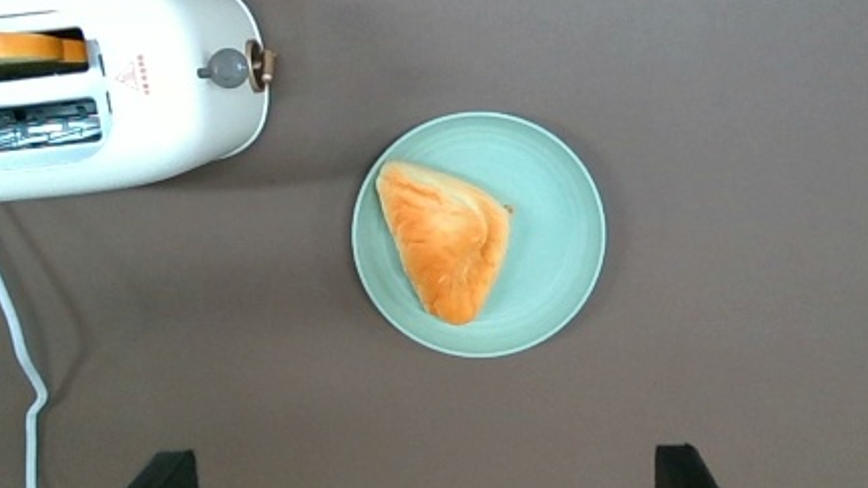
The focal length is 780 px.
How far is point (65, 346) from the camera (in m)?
0.65
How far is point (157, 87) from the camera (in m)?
0.45
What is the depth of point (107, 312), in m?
0.64
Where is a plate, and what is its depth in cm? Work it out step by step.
Location: (503, 153)
Edges: (352, 234), (605, 234)
Size in pixels = 605 - 352 = 253 px
Actual size ≈ 20.1 cm
Depth = focal length * actual size / size in pixels = 780 * 20.1 / 253 = 62.0 cm
